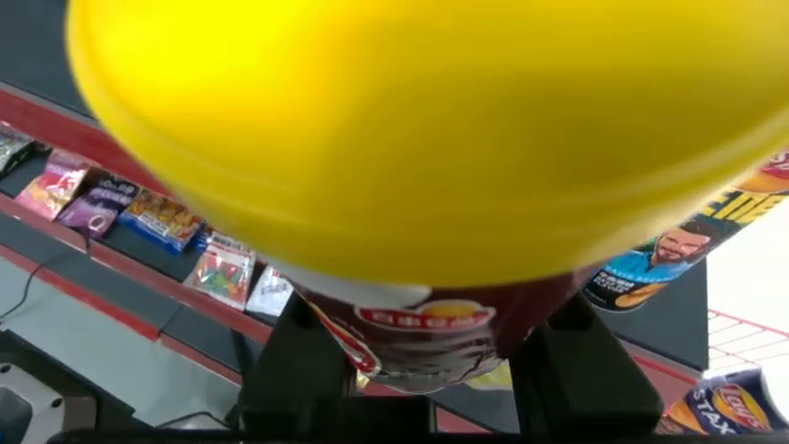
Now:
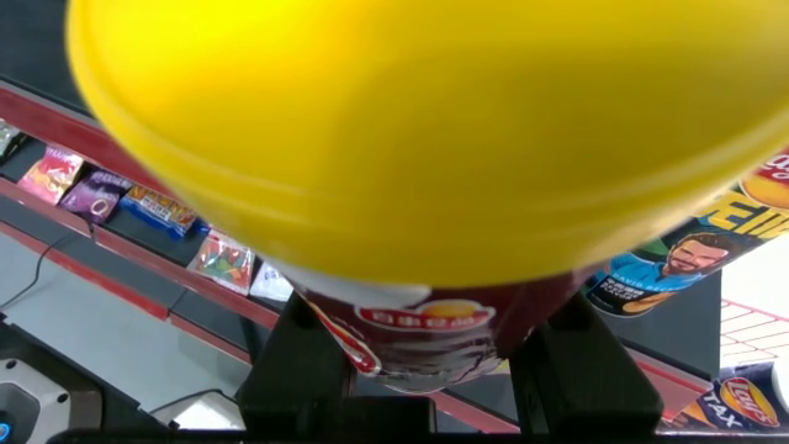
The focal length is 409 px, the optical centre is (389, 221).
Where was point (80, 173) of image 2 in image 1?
[79, 189]
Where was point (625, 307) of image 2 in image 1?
[618, 301]
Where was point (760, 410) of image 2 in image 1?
[752, 415]
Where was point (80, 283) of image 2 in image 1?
[70, 302]
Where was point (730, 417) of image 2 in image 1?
[723, 425]
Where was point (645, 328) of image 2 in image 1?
[637, 323]
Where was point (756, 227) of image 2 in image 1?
[733, 212]
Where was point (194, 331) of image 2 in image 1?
[185, 351]
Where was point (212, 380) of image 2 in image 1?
[202, 403]
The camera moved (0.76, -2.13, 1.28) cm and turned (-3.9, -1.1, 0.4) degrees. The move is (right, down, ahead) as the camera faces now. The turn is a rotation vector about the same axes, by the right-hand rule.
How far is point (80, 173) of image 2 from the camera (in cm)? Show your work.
Match in image 1: (79, 189)
Lens distortion: small
Corrected for the turn = (79, 189) rotated by (3.9, 1.1, -0.4) degrees = (89, 164)
Disparity in x = 89 - 80 = 9 px, too small to triangulate
Estimated depth ≈ 83.3 cm
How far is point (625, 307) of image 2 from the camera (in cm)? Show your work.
Match in image 1: (618, 301)
Lens distortion: small
Corrected for the turn = (618, 301) rotated by (3.9, 1.1, -0.4) degrees = (626, 272)
Disparity in y = 272 - 307 = -35 px
Pixels from centre = 272 - 221 = 51 px
Depth = (focal length × move down - pixels from centre × move ahead) / disparity = (409 × (-2.13) - 51 × 1.28) / (-35) = (-871.17 - 65.28) / (-35) = -936.45 / (-35) = 26.8 cm
